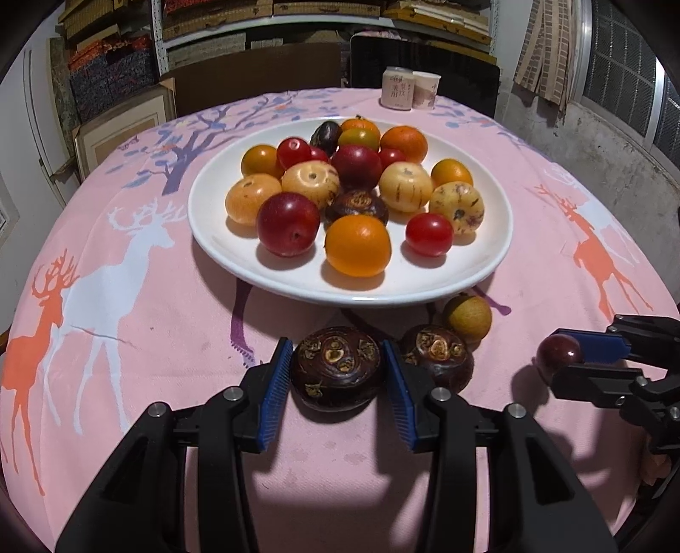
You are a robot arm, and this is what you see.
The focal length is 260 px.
Need to know the nearer one: the small yellow fruit @ <466, 314> or the dark brown fruit @ <336, 365>. Answer in a sentence.
Pretty sure it's the dark brown fruit.
Tell me the distance from the viewpoint to the white plate @ <412, 279>. Tell me briefly.
Roughly 156 mm from the viewpoint.
How wide do my fingers need to spread to hold the dark brown fruit @ <336, 365>? Tell me briefly.
Approximately 40 mm.
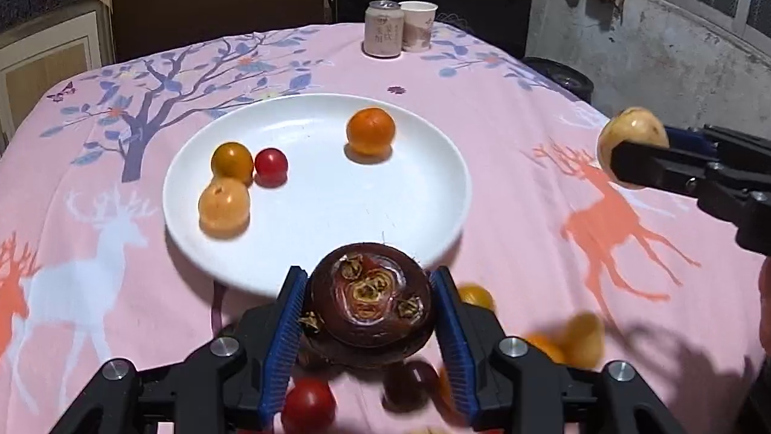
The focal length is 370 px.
Need to know the nearer one: the tomato @ <371, 129> or the pink cloth @ <559, 241>. Answer in a sentence.
Pretty sure it's the pink cloth.
Tell me the distance from the viewpoint to the white plate @ <408, 203>. Tell me briefly.
Roughly 318 mm from the viewpoint.
How wide do my fingers need to spread to hold the tomato @ <371, 129>? Tell me briefly.
Approximately 46 mm.
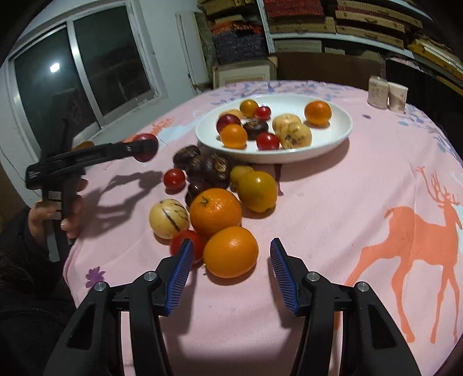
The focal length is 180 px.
Need to know the nearer one: the white plate @ <288, 105> or the small red tomato @ <267, 141>. Answer in a sentence.
Pretty sure it's the small red tomato.
Tell me the distance from the viewpoint to the yellow fruit @ <257, 189>. Tell me briefly.
Roughly 153 mm from the viewpoint.
How wide do my fingers need to spread to hold the yellow fruit @ <257, 189>? Tell me briefly.
Approximately 36 mm.
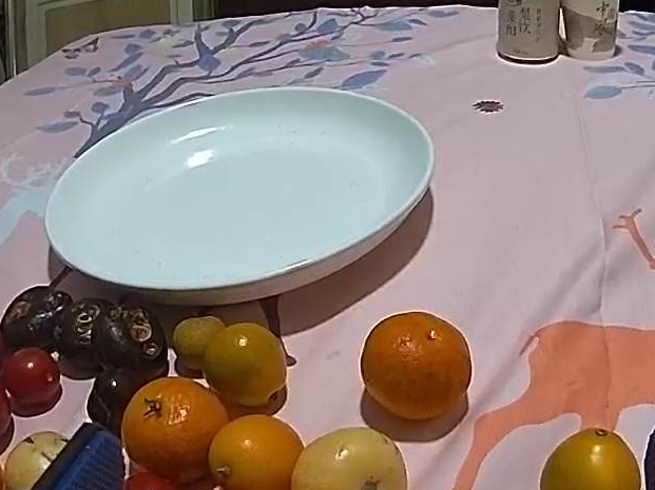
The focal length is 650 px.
Need to know the nearer one: the yellow fruit @ <351, 475> or the orange @ <416, 361>. Answer in a sentence.
Pretty sure it's the yellow fruit.
Tell me the distance from the viewpoint to the white plate @ <246, 195>. Tell me briefly.
Roughly 439 mm from the viewpoint.
How wide do my fingers need to spread to hold the orange @ <416, 361>? Tell me briefly.
Approximately 47 mm.
